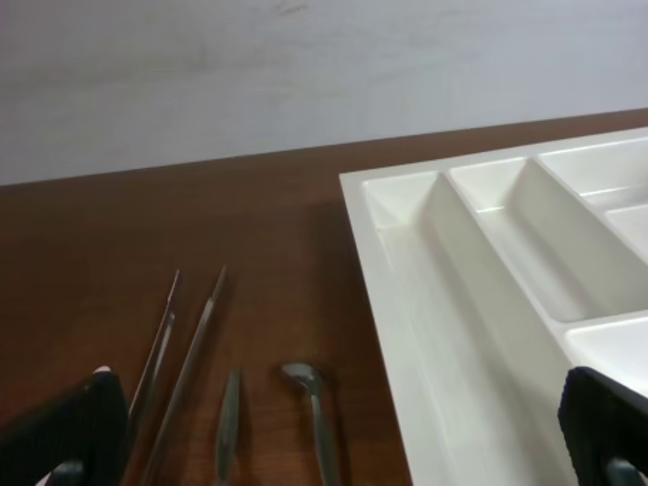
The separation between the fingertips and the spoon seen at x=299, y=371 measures 215 millimetres.
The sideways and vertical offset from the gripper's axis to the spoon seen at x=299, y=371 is 31 millimetres left and 142 millimetres down.
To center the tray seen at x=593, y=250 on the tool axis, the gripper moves 180 millimetres right and 88 millimetres down.
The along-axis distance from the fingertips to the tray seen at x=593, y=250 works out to 224 millimetres.
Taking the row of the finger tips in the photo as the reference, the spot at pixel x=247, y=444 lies below it.
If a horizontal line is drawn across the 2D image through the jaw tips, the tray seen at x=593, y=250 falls above it.
